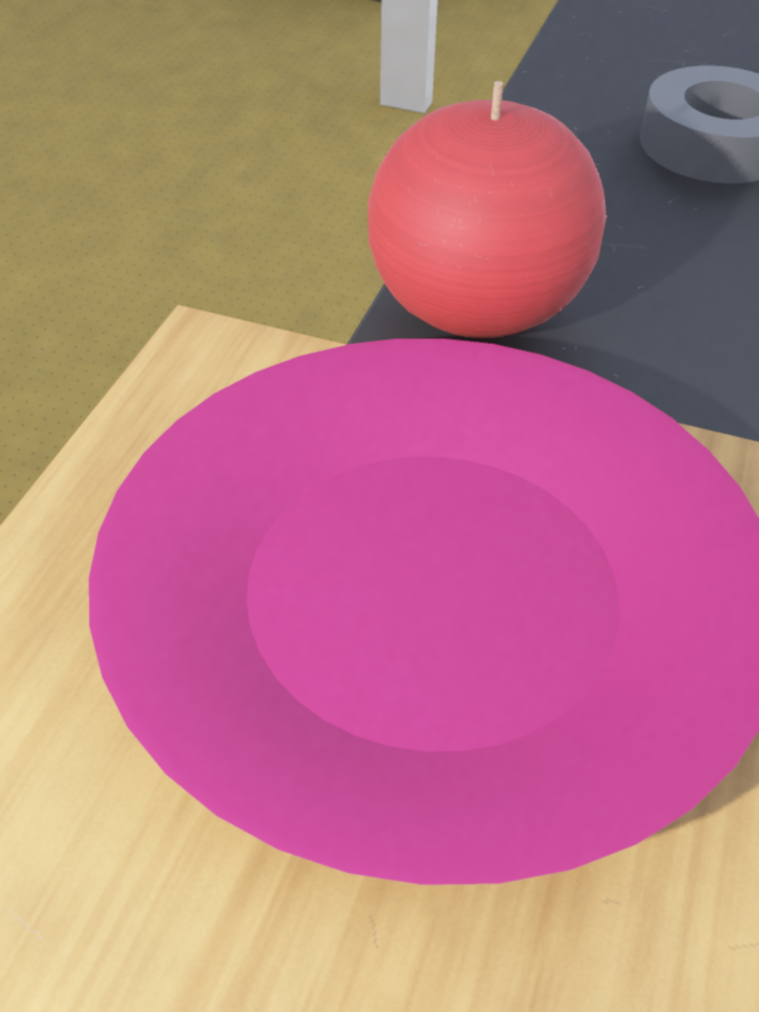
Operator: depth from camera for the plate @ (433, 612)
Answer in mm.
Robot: 261 millimetres.
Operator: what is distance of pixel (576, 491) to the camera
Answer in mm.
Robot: 287 millimetres.
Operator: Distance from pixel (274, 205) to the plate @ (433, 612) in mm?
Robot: 1441 millimetres.
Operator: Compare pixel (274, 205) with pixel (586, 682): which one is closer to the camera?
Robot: Pixel (586, 682).
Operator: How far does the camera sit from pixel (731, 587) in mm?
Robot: 254 millimetres.
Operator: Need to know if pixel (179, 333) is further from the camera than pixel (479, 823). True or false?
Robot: True.
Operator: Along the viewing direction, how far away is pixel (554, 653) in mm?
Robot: 253 millimetres.
